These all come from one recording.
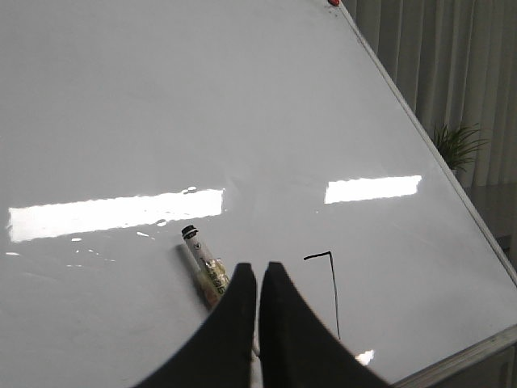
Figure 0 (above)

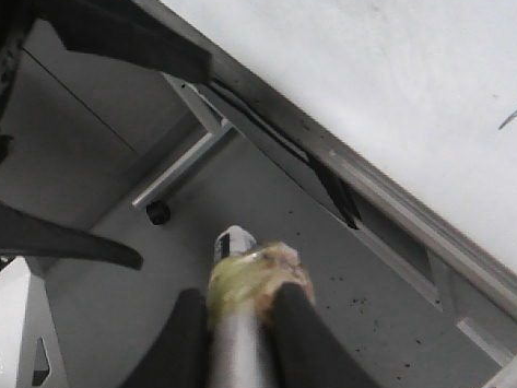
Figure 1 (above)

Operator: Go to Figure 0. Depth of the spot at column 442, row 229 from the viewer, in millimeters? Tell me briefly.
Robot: Roughly 583 mm from the viewpoint.
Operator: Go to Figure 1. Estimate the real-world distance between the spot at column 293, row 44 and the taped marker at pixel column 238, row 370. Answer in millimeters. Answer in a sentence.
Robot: I get 272 mm.
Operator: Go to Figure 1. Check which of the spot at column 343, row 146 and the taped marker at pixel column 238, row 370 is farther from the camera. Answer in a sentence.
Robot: The spot at column 343, row 146 lies farther out.
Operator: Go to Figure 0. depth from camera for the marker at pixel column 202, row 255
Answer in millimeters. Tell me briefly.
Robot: Estimated at 372 mm.
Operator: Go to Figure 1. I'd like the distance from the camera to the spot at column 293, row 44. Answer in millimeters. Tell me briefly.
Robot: 330 mm, roughly.
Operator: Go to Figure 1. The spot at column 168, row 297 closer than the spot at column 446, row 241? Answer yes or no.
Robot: no
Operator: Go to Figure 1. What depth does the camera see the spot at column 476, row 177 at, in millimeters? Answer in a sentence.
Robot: The camera is 256 mm from the spot at column 476, row 177.
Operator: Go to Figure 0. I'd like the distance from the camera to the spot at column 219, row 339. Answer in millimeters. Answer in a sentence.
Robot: That's 74 mm.
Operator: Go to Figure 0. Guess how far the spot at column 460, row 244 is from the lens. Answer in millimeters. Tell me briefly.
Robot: 583 mm or so.
